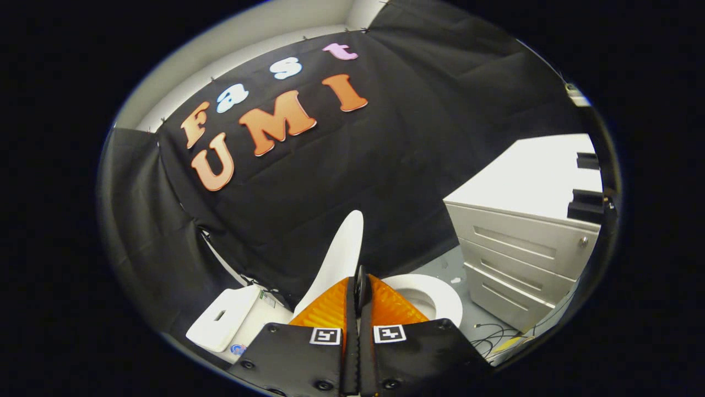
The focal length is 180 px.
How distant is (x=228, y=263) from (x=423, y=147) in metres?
1.58

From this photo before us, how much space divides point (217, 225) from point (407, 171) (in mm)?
1285

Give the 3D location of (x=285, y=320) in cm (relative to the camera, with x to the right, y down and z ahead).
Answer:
(-24.9, 45.1, 46.3)

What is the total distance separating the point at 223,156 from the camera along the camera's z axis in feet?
2.63

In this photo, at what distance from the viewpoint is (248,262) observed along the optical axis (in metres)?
1.06

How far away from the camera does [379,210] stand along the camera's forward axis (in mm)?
1023

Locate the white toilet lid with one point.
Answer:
[341, 256]

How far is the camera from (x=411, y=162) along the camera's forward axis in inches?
39.42

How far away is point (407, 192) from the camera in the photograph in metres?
1.03

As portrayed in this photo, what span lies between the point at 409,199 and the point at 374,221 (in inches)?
10.13

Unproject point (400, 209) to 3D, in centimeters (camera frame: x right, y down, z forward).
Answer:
(24.8, 2.7, 104.3)

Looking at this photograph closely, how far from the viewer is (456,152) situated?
1015 millimetres

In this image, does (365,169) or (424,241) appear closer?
(365,169)

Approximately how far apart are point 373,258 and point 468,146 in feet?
3.58

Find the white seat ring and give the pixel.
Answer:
(447, 298)

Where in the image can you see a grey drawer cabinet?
(523, 264)

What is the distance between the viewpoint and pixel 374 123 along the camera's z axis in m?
0.91

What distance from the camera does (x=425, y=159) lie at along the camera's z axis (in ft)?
3.30

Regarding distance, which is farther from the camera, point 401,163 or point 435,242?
point 435,242
